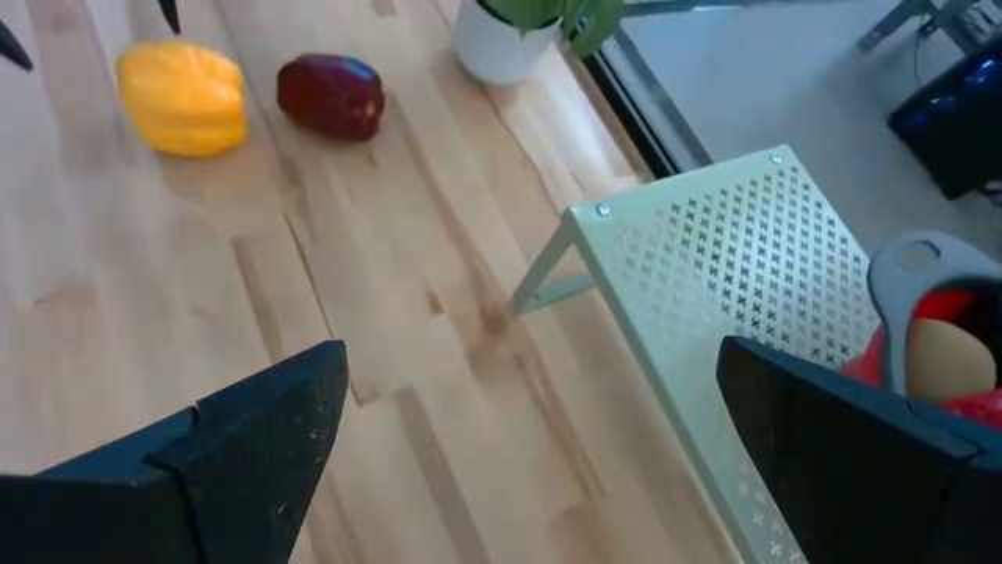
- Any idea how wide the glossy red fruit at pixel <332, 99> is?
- 8.5 centimetres wide.
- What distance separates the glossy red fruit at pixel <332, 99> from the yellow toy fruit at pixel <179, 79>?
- I get 10.4 centimetres.
